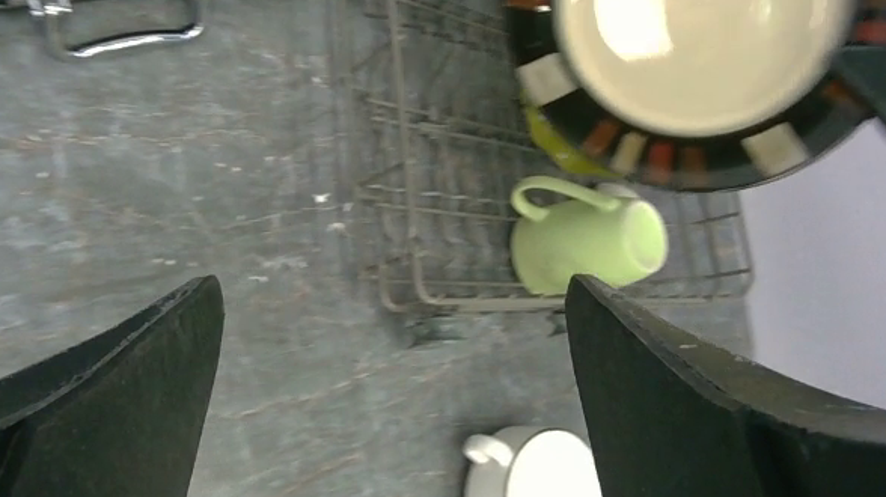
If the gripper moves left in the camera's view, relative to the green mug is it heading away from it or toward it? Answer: away from it
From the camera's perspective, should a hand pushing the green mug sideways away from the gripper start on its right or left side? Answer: left
